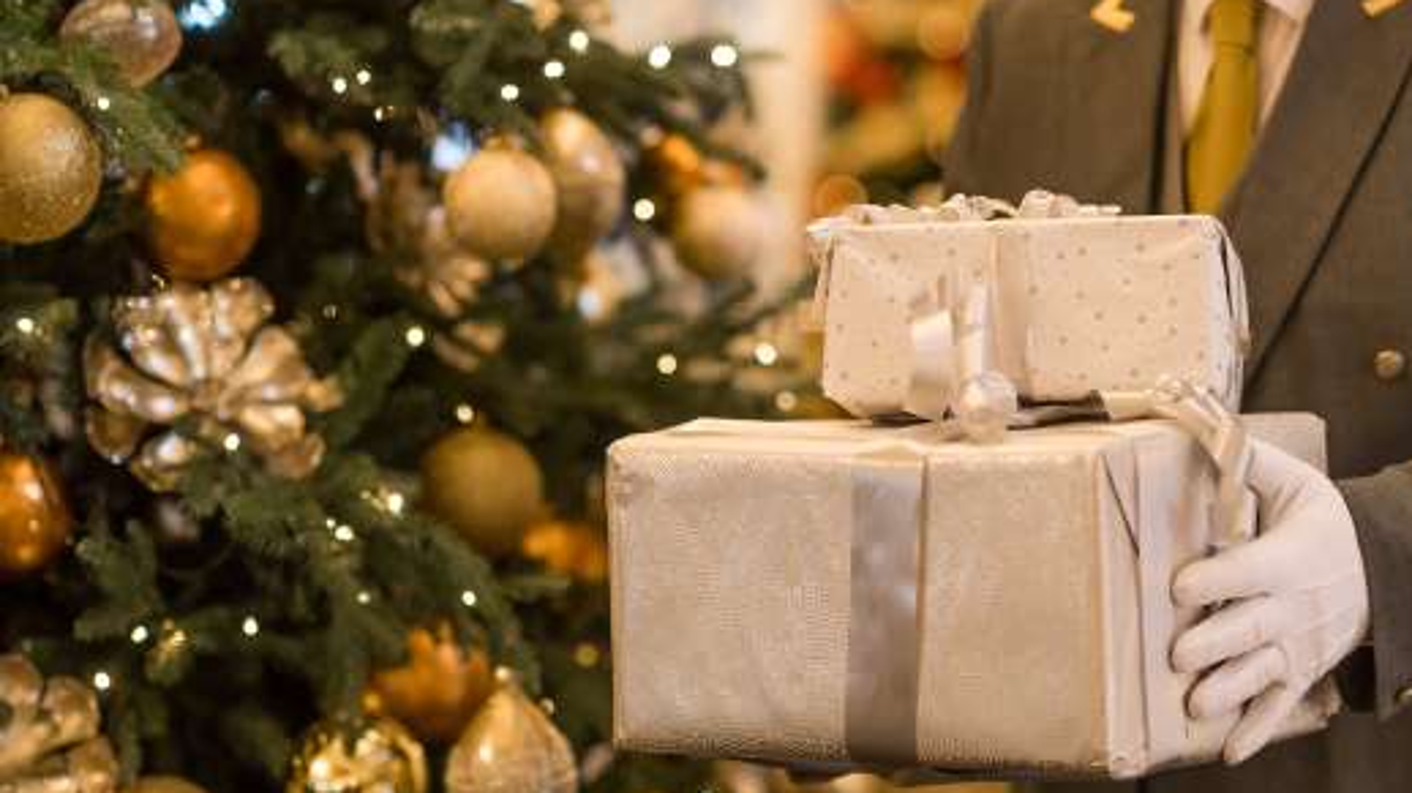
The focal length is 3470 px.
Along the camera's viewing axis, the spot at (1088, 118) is 2.58 m out.
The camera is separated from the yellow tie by 2.48 m.
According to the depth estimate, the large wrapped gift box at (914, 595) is 2.08 m from the camera.
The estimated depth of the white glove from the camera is 2.11 m.
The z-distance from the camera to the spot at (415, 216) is 2.98 m.
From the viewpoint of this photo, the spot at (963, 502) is 2.05 m away.
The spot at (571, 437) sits 3.09 m from the camera.
